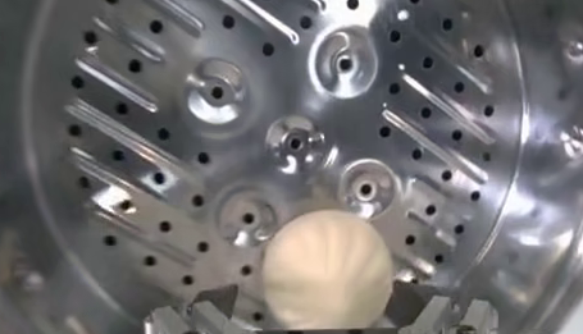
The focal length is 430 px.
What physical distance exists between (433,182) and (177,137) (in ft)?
0.48

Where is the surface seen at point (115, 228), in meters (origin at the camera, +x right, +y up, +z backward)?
(-0.096, -0.034, -0.234)

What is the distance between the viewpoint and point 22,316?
0.575 feet

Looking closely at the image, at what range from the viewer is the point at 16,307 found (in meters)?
0.17

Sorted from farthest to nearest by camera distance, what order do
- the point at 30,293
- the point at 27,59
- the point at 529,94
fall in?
the point at 529,94 → the point at 27,59 → the point at 30,293

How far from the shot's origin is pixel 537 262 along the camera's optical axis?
0.22 meters

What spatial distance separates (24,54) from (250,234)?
0.460 feet

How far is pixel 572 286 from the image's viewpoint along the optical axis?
19.7cm

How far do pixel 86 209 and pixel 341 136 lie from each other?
143 millimetres

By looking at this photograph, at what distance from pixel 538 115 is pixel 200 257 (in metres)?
0.21

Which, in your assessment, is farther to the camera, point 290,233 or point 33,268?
point 290,233

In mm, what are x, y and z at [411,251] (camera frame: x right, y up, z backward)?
(74, -52, -253)

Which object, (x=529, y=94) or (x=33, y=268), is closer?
(x=33, y=268)

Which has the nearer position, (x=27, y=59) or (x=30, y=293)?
(x=30, y=293)

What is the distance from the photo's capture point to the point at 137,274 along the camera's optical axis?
0.779ft

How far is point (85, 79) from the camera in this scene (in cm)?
22.2

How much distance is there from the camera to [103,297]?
22.6 cm

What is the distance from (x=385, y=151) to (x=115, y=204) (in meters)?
0.15

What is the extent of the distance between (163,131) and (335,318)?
0.14m

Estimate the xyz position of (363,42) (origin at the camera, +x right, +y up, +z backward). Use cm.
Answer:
(3.9, 6.6, -23.1)

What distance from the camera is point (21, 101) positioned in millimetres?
209

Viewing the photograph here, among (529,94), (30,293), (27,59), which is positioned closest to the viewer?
(30,293)

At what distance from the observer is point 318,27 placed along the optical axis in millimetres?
228
